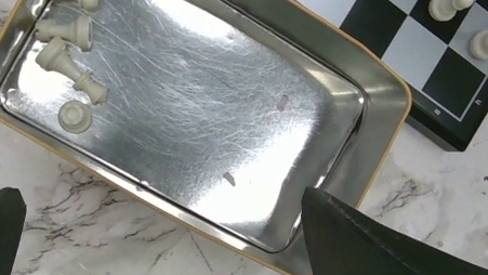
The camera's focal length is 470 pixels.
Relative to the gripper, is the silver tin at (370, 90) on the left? no
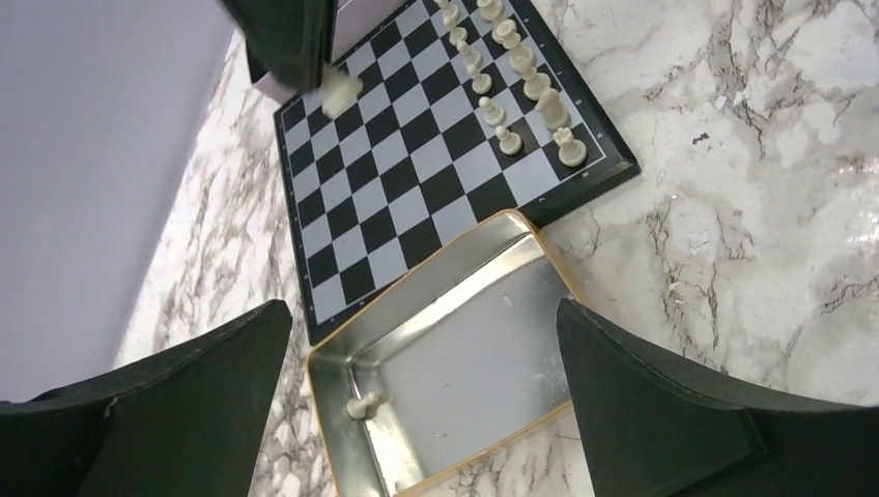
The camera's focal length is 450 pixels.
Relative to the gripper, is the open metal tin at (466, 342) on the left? no
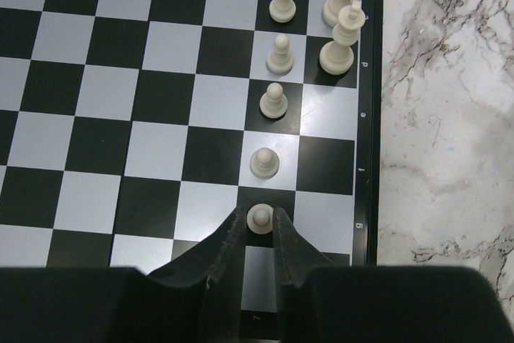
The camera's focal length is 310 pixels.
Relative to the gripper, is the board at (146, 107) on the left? yes
